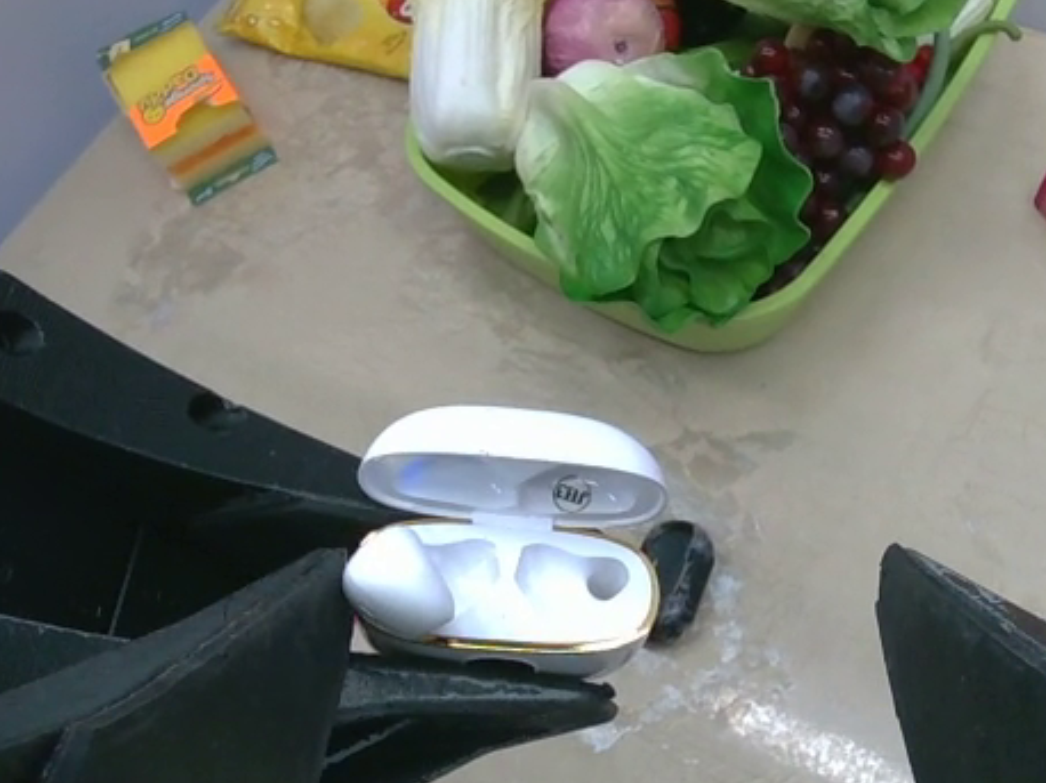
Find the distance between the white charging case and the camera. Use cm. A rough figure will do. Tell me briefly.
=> Around 16 centimeters.
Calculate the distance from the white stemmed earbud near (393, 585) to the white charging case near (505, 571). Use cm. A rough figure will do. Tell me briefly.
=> Somewhere around 2 centimeters.
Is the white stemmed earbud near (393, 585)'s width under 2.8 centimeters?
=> yep
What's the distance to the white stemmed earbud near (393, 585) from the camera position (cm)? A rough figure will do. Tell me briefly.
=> It's about 15 centimeters away.
